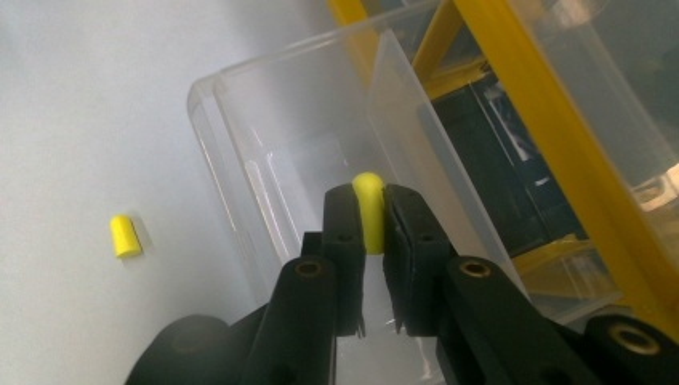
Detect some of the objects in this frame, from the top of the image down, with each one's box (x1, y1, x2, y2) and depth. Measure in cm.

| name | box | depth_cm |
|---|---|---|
| yellow metal frame | [452, 0, 679, 340] | 9.5 |
| yellow metal frame | [412, 2, 464, 83] | 14.0 |
| yellow metal frame | [423, 58, 487, 99] | 20.7 |

